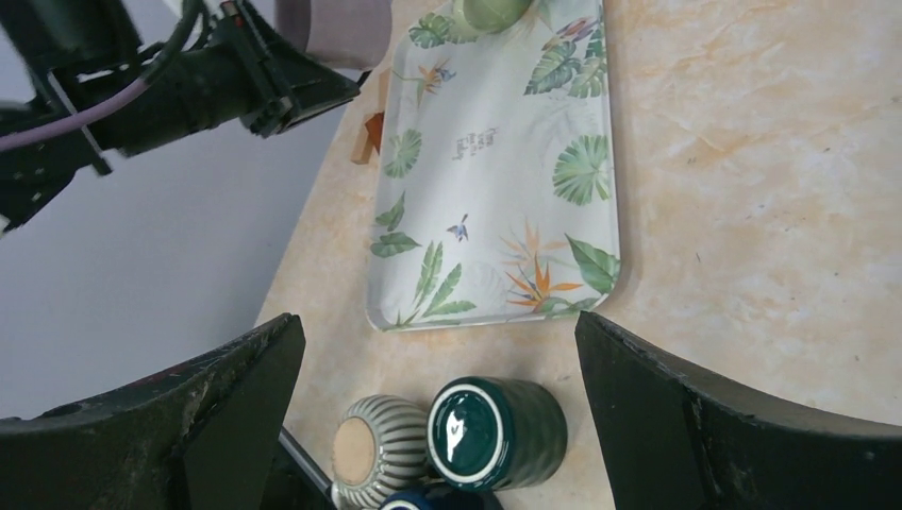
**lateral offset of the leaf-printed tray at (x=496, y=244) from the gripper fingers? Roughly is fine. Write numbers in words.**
five centimetres to the right

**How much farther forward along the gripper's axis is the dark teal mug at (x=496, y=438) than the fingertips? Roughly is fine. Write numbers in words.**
three centimetres

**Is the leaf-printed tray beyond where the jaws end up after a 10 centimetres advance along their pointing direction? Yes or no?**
yes

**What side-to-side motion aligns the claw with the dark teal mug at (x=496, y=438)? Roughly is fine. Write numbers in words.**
four centimetres to the right

